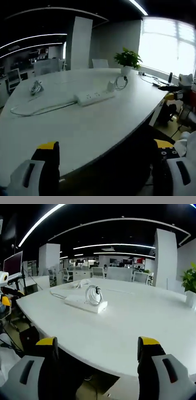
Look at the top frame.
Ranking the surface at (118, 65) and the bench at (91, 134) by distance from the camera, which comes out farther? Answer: The surface at (118, 65).
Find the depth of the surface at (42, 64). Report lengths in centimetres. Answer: 110cm.
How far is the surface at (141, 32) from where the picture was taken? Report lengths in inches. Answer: 69in.
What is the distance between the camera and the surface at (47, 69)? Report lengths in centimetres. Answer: 118cm.
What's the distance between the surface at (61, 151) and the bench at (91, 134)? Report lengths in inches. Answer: 4in.
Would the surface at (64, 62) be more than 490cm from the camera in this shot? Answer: Nope.
